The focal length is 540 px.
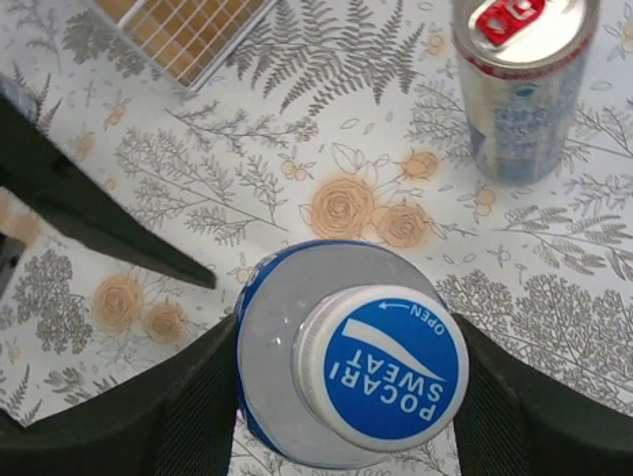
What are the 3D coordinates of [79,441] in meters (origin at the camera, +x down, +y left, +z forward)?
(0.024, 0.028, 0.064)

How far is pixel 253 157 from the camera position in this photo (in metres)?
0.368

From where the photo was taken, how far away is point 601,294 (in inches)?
10.96

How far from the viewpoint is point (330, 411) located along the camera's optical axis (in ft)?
0.309

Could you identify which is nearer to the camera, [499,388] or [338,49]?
[499,388]

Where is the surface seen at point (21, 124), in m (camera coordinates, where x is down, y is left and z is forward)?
(-0.039, 0.100, 0.189)

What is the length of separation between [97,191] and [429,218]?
18.6cm

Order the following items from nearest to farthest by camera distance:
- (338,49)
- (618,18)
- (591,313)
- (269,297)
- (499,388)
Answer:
(499,388), (269,297), (591,313), (618,18), (338,49)

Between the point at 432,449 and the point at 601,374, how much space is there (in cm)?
9.9

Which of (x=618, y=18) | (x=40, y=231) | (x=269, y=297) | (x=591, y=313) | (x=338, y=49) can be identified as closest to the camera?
(x=269, y=297)

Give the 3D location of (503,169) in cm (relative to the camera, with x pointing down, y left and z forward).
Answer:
(-3.7, -10.0, 28.1)

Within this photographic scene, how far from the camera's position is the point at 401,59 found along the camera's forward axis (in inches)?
13.66

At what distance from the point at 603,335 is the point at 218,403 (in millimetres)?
239

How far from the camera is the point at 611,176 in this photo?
289mm

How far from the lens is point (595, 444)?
0.191 ft

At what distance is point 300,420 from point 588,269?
221 mm

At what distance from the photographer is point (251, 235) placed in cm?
35.5

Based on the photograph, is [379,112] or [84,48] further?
[84,48]

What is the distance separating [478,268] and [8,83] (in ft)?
1.209

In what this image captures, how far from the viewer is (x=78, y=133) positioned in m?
0.423

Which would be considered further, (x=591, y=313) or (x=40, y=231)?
(x=40, y=231)

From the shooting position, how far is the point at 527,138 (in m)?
0.238

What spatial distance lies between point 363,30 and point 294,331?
0.283 metres
